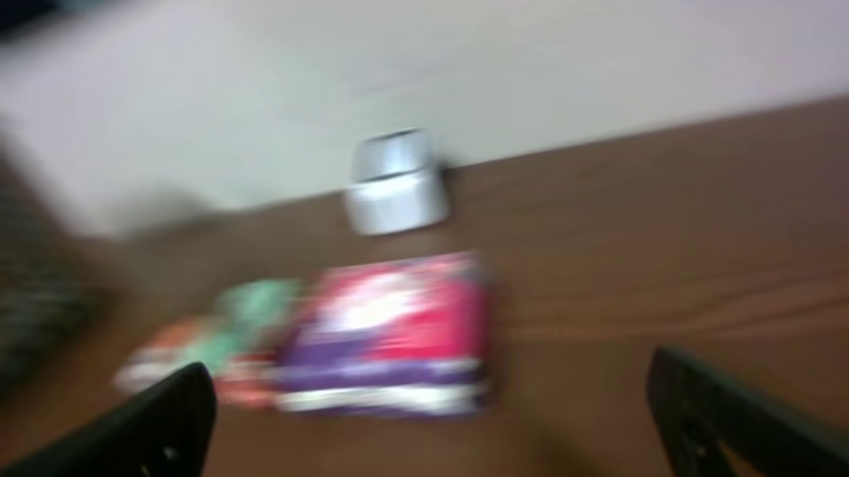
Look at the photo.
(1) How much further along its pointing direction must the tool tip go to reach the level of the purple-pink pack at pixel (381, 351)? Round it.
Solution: approx. 6 in
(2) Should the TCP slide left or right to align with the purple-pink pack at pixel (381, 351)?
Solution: left
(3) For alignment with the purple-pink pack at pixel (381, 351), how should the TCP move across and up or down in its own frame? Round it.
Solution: left 1 in and down 4 in
